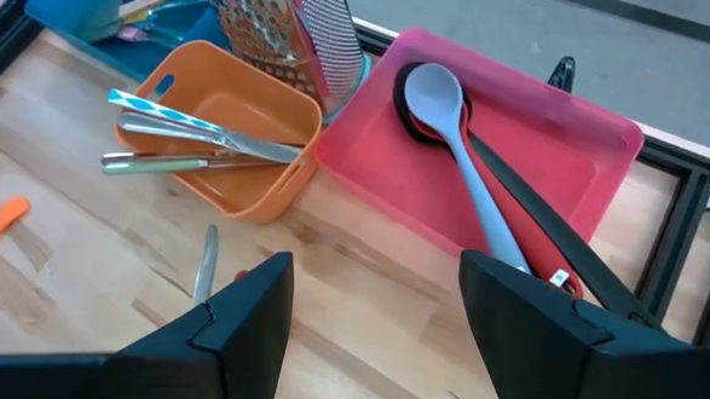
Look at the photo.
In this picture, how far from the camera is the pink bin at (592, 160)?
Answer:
About 41.2 cm
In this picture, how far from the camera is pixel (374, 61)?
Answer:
About 49.1 cm
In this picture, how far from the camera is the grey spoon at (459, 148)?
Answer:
About 38.0 cm
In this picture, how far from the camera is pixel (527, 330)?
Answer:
About 7.6 cm
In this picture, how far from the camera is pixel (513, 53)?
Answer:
About 145.7 cm
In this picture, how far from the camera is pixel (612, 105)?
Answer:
About 133.9 cm
